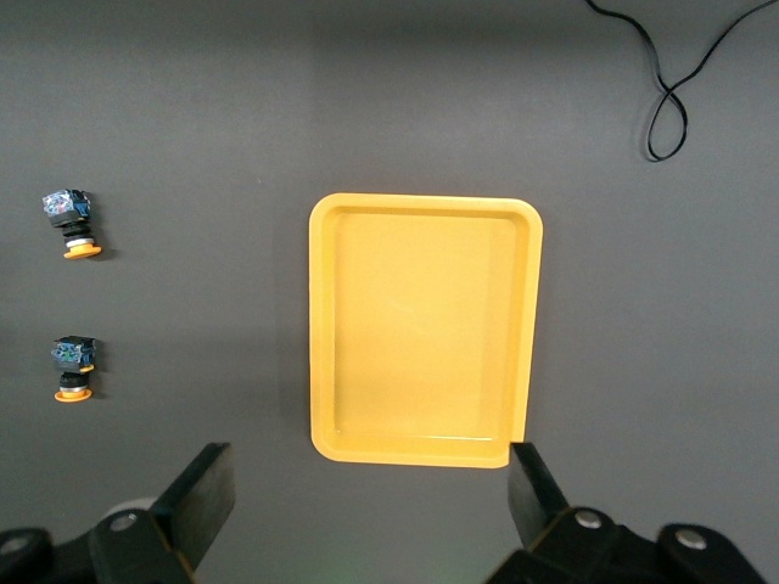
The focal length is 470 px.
I need the width of the yellow tray. In cm, please. Just the number. -> 26.6
